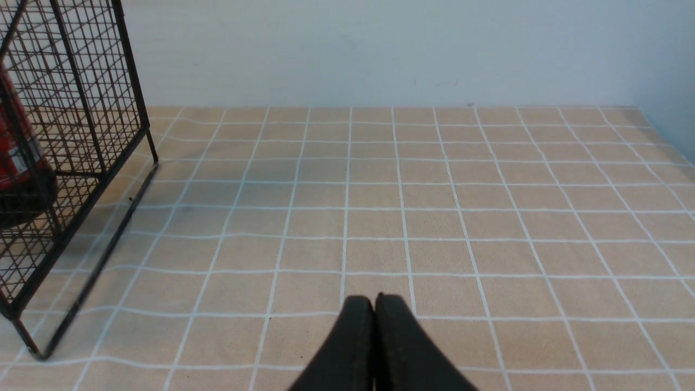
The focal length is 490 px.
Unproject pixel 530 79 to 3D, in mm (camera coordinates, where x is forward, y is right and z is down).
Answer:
(555, 193, -141)

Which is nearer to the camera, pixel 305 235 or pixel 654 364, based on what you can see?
pixel 654 364

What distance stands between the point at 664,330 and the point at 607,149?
23.7 cm

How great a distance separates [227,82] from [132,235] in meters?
0.239

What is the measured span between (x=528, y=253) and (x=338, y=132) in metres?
0.238

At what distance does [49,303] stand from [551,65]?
0.519 meters

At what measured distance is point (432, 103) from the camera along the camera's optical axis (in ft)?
1.876

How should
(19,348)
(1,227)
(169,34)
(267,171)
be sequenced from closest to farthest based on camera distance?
(19,348)
(1,227)
(267,171)
(169,34)

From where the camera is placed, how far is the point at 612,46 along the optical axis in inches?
21.00

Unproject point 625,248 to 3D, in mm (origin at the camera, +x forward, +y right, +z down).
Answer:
(375, 203, 33)

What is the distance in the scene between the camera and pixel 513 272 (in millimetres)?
351

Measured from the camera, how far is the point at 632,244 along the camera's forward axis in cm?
37.9

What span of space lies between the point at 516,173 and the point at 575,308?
6.46 inches

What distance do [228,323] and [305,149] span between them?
0.223 metres

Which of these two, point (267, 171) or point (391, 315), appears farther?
point (267, 171)

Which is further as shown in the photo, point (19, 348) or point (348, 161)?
point (348, 161)

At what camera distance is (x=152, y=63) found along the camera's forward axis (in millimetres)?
538

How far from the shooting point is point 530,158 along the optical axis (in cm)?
47.9

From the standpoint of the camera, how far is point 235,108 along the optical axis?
22.00 inches

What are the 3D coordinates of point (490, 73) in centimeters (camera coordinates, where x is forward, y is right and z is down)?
(55.1, 14.7, -14.7)

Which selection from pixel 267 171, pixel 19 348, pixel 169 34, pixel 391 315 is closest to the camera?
pixel 391 315

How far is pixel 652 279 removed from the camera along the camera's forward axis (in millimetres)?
349

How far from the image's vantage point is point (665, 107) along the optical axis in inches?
22.77
